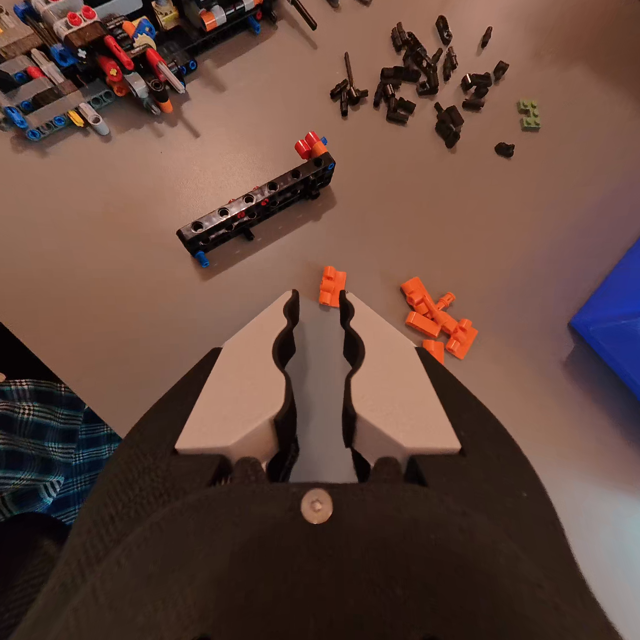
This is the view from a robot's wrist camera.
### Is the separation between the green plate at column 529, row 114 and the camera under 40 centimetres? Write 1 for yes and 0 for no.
1

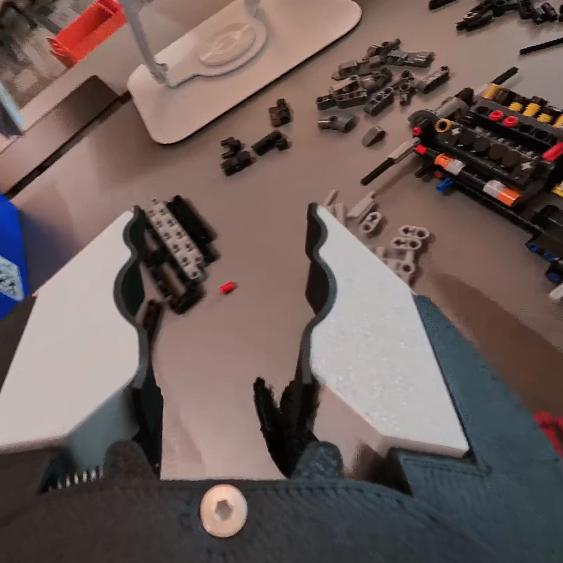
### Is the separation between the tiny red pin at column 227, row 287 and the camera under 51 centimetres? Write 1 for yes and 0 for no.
1

